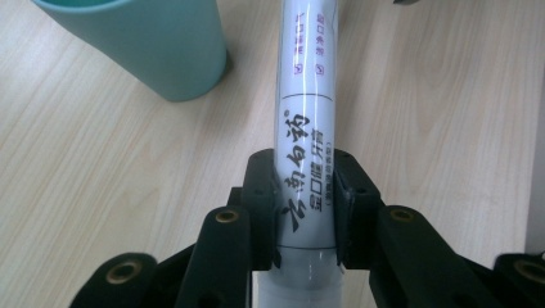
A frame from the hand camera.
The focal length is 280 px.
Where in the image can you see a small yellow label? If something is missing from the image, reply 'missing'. missing
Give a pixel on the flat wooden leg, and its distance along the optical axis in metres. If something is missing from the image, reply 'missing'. missing
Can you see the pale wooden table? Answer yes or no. yes
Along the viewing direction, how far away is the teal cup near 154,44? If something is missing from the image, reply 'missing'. around 0.145 m
